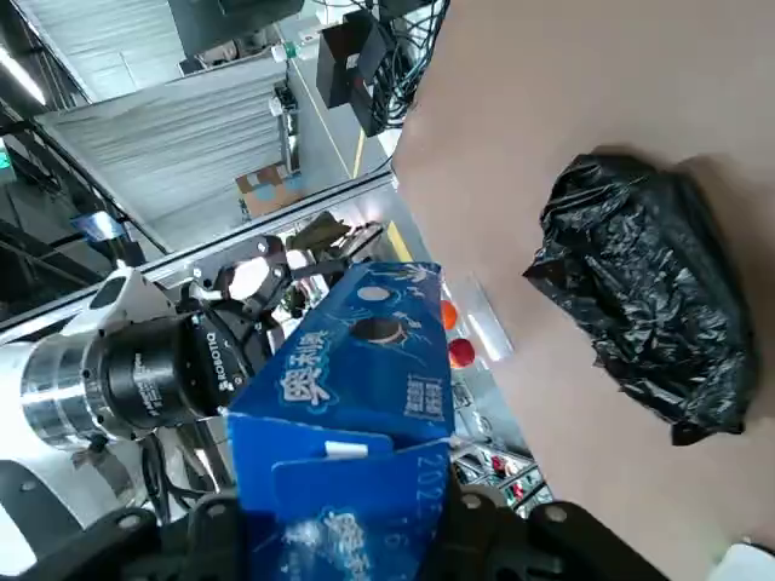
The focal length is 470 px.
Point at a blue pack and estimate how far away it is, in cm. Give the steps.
Pixel: (340, 429)
Endpoints: (228, 421), (453, 421)
Size in the image = 453 - 228 = 225 px
Physical size ≈ 5.0 cm
Depth = focal length · physical size / size in the image = 470 · 5.0 / 225 = 10.4 cm
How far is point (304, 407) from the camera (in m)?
0.11
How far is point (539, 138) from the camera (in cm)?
71.0
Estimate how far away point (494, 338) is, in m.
1.12
